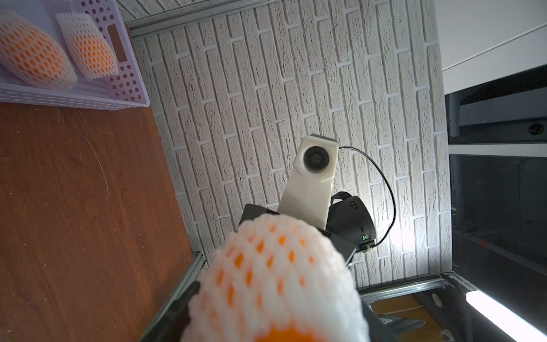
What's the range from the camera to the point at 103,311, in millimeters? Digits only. 321
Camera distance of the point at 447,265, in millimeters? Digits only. 714
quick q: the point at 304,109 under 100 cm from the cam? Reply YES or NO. YES
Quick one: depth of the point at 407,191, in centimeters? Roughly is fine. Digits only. 67
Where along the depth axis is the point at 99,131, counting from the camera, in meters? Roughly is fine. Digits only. 0.39
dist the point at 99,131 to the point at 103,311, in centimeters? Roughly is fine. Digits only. 31
